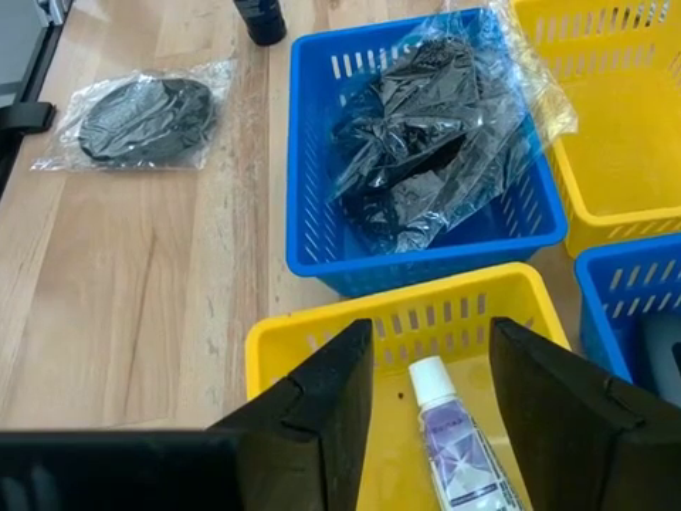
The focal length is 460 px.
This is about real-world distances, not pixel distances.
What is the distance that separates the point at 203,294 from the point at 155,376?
4.8cm

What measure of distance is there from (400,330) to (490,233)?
0.08 meters

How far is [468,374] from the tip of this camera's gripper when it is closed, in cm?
11.0

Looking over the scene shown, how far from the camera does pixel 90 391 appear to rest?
0.799ft

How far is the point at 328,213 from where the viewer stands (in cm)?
24.1

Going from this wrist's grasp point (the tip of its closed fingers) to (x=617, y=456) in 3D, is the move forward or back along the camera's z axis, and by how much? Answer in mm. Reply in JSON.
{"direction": "back", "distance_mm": 54}

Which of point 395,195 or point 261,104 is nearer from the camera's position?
point 395,195

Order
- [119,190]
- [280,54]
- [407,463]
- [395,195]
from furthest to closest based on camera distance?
[280,54], [119,190], [395,195], [407,463]

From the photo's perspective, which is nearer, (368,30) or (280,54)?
(368,30)

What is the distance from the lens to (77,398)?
243 millimetres

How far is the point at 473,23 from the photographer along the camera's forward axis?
23.4 cm

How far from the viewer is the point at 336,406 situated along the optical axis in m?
0.07

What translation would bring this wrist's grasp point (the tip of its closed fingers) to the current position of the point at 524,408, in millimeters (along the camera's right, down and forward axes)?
(13, 10, -26)

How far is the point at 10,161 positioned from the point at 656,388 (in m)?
0.41

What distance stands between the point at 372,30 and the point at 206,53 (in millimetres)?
169

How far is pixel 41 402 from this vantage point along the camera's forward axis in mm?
246

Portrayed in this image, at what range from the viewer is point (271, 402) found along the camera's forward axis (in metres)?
0.07

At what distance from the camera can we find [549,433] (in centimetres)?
7.2

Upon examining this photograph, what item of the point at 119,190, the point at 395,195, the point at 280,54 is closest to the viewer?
the point at 395,195

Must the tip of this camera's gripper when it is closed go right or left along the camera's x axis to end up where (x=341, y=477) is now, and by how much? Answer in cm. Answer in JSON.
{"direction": "left", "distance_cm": 2.1}

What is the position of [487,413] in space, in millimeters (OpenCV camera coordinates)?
(65, 70, 196)

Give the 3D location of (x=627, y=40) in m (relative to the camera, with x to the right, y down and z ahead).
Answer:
(0.171, -0.128, 0.255)

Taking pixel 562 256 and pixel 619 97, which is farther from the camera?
pixel 619 97

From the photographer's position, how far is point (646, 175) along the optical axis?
0.24m

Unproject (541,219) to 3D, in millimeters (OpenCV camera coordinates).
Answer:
(85, -15, 186)

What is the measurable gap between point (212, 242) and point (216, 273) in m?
0.02

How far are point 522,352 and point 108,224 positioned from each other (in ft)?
0.92
